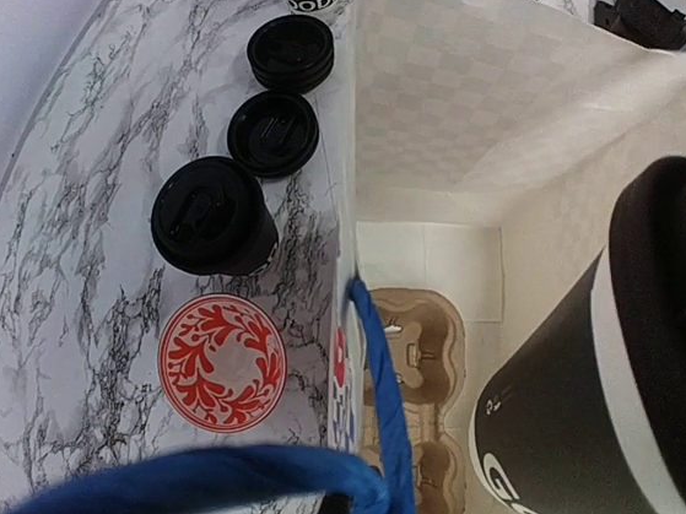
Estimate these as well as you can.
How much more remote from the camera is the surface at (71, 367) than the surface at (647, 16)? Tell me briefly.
From the viewpoint, the surface at (71, 367) is farther than the surface at (647, 16) by approximately 10cm.
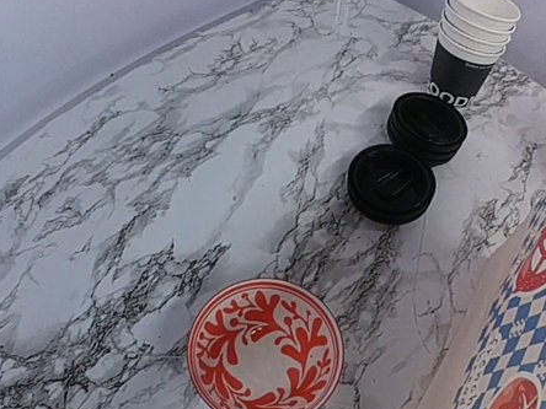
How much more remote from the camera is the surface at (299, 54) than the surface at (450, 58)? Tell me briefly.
From the viewpoint, the surface at (299, 54) is farther than the surface at (450, 58) by approximately 13cm.
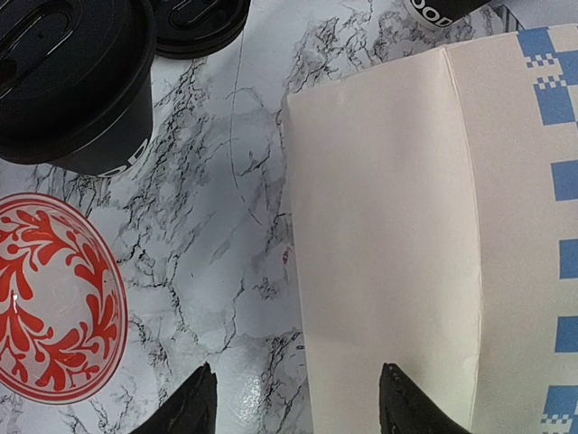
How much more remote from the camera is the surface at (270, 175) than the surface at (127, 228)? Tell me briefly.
From the viewpoint, the surface at (270, 175) is farther than the surface at (127, 228) by approximately 3cm.
